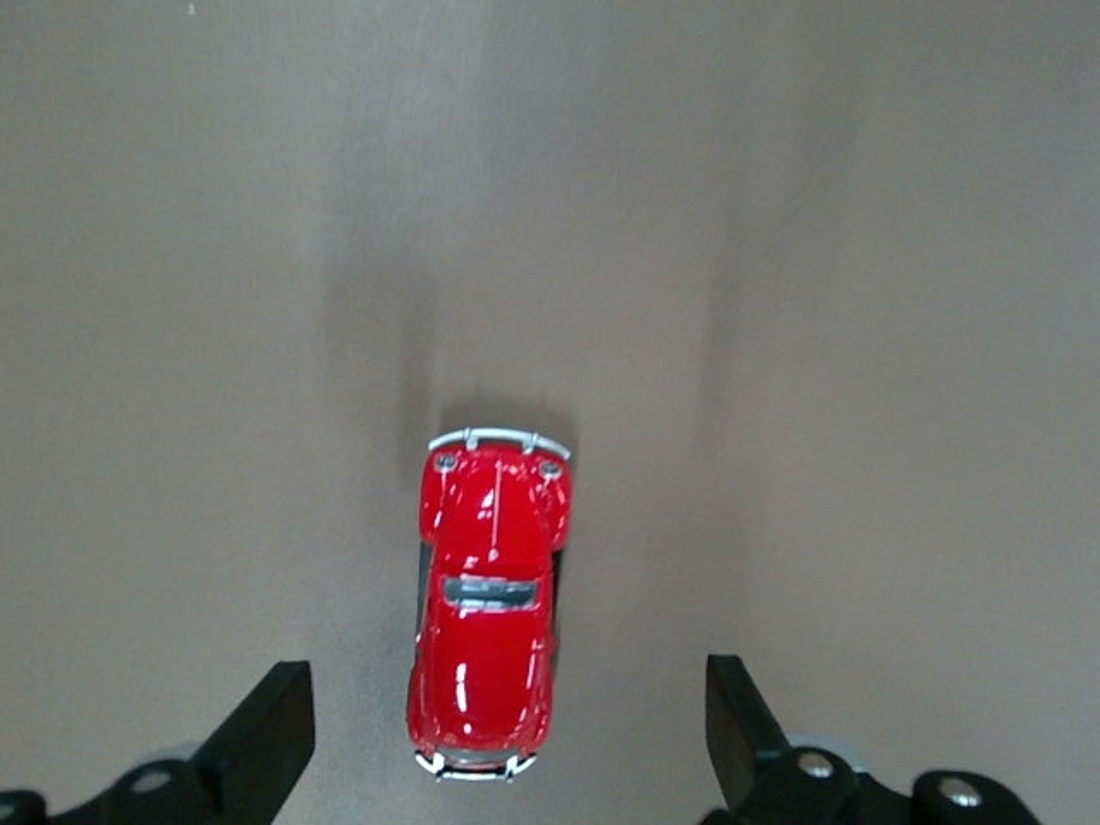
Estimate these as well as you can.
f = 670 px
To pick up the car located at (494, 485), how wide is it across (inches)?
1.6

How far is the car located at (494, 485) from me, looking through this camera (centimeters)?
19.6

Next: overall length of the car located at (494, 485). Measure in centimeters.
11.6

